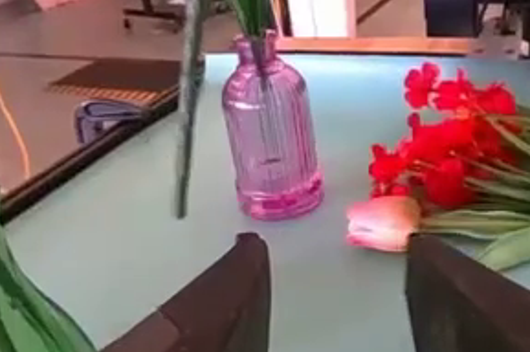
Please tell me how long the purple vase is.
Answer: 12.6 cm.
Verify: width of the pink bud > 9 cm?
Answer: No.
What's the purple vase's width?
Answer: 5.8 cm.
How far into the scene is the purple vase, counting from the camera?
Answer: 40.4 cm.
